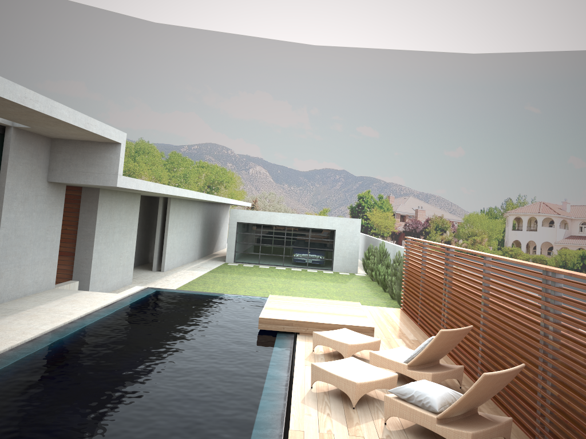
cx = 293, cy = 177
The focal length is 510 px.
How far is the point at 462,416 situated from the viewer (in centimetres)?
496

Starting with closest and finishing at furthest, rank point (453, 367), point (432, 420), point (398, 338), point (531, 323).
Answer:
point (432, 420) → point (531, 323) → point (453, 367) → point (398, 338)

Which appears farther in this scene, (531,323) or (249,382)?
(249,382)

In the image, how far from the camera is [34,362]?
20.5 ft

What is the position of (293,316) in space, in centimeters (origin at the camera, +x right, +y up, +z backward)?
(2, -250, -904)

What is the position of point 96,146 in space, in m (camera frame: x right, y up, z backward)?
(-4.13, 0.64, -10.66)

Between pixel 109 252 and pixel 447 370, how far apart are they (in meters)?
10.7

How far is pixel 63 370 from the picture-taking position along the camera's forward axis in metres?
6.06

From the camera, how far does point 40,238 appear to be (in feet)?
34.7

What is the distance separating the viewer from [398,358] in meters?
6.70

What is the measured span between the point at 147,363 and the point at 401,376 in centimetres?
338

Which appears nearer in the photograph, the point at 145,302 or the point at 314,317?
the point at 314,317

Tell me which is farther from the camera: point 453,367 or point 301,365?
point 301,365

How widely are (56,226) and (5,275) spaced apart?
193 centimetres

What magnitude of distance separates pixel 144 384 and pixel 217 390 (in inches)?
33.0

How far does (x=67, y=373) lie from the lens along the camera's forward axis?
595 cm

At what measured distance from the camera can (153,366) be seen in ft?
21.2

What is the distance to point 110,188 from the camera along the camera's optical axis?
13.3m

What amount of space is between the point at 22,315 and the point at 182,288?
26.2 ft

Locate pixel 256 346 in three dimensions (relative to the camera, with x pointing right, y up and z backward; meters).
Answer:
(-0.56, -2.61, -7.79)

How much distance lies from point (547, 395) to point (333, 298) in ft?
40.2

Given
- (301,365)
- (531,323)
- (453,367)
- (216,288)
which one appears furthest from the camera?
(216,288)

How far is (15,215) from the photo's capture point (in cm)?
959
